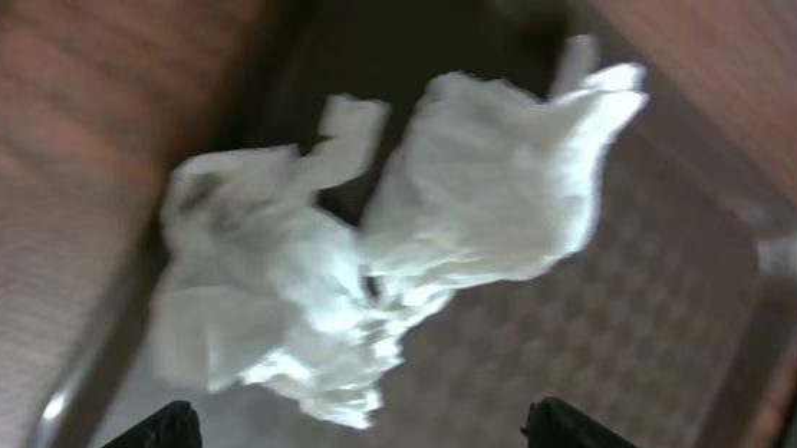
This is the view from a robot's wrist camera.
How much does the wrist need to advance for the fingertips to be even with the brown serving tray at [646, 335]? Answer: Approx. 120 millimetres
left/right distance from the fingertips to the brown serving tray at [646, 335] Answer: Right 143 millimetres
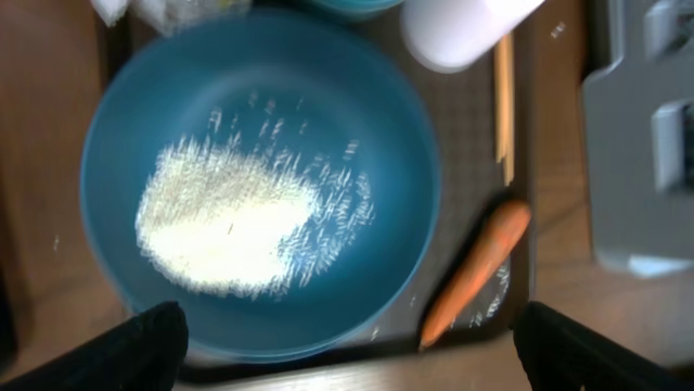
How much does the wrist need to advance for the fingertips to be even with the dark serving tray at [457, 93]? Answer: Approx. 210 millimetres
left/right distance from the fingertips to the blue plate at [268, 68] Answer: Left 53 millimetres
